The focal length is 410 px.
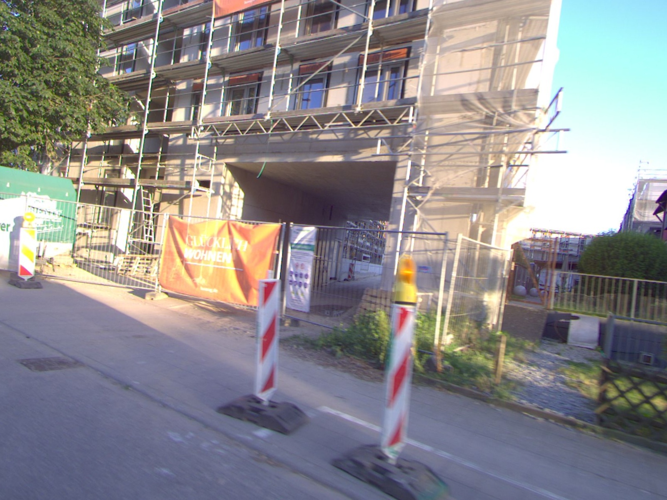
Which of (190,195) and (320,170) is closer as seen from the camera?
(320,170)

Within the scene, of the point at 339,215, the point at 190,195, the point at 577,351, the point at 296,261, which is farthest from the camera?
the point at 339,215

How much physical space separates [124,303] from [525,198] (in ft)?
27.8

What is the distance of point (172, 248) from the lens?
978 centimetres

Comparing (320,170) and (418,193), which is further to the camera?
(320,170)

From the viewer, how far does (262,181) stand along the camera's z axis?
1619cm

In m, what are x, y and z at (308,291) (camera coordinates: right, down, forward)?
(-0.49, 0.76, 7.91)

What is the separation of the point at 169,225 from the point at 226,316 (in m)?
2.63

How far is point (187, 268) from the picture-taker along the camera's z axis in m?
9.47

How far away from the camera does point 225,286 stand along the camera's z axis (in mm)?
8937

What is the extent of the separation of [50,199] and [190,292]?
18.5 feet

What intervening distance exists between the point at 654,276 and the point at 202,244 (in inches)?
464

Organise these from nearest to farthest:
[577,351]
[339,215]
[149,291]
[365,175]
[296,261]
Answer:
[296,261]
[577,351]
[149,291]
[365,175]
[339,215]

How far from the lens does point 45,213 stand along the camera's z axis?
11.6 metres

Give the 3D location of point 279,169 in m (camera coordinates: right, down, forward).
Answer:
(-1.86, -2.65, 14.21)

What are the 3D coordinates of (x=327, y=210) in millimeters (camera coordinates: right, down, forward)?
(-313, -2016, 22034)

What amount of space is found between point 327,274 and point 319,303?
8.30 m

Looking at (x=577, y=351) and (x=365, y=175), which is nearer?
(x=577, y=351)

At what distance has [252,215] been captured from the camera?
16.0 meters

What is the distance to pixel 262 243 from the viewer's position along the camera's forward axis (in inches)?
341

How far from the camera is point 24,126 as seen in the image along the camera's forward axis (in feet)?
44.7

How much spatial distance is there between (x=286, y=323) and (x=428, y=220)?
4.39 metres

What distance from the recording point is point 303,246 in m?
8.04
